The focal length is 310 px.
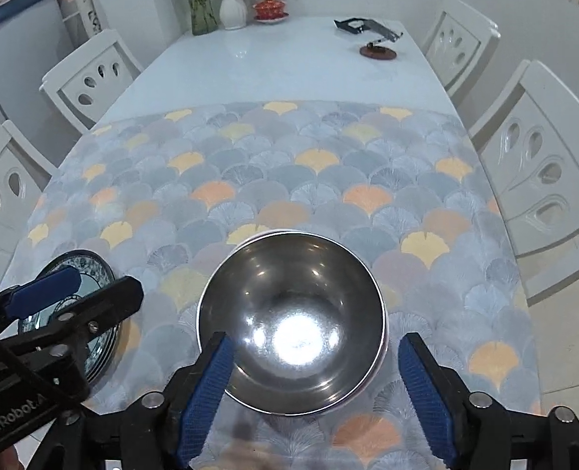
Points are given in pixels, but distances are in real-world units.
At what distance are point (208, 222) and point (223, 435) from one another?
22.6 centimetres

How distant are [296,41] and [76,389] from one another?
84.5cm

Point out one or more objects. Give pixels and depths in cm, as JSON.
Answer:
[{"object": "small stand", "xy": [376, 50], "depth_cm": 62.0}, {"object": "steel bowl", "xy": [291, 320], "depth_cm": 20.9}, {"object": "red lidded cup", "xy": [270, 8], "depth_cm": 77.3}]

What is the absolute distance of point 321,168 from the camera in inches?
14.97

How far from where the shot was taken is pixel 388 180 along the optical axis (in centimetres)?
36.0

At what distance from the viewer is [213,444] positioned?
0.21m

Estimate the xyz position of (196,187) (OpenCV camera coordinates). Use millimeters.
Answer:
(-121, -62, 383)

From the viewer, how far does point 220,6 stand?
0.80 meters

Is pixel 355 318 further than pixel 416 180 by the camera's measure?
No

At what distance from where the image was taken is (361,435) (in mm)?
205

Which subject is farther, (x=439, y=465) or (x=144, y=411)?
(x=439, y=465)

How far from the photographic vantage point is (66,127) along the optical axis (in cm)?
59.9

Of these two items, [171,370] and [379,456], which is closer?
[379,456]

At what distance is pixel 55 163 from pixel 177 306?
0.62 m

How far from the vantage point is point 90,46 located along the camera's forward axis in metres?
0.60

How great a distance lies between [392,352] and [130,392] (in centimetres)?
24.8

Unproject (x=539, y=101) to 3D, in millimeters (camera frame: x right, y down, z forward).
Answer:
(365, -213, 316)

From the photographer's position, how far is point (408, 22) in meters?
0.81
